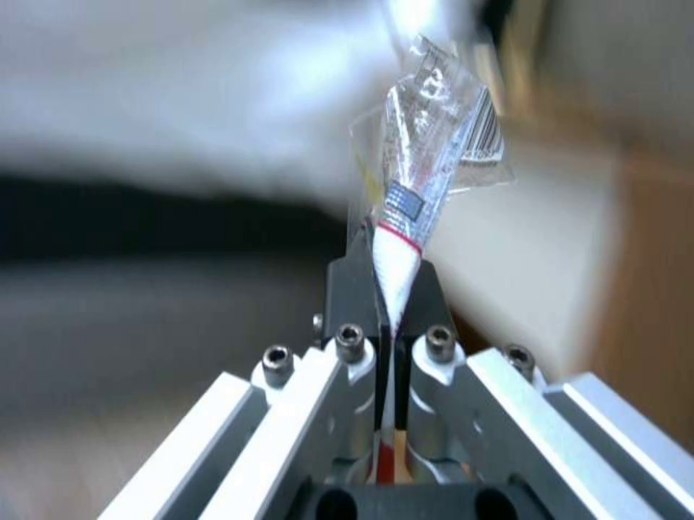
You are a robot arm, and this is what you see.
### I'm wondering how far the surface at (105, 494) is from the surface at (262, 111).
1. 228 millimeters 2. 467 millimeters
2.

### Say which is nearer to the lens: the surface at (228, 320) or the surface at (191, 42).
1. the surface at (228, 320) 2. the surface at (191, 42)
2.

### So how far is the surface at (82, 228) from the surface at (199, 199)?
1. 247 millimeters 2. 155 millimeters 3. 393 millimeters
2.

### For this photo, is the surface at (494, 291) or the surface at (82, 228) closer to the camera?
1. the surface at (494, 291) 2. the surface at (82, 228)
1.

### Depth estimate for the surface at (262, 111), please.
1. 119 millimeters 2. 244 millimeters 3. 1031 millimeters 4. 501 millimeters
4.

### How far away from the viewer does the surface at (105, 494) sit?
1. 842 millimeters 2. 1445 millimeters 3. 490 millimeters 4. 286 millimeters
3.

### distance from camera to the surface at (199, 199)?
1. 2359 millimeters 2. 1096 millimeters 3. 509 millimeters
3.

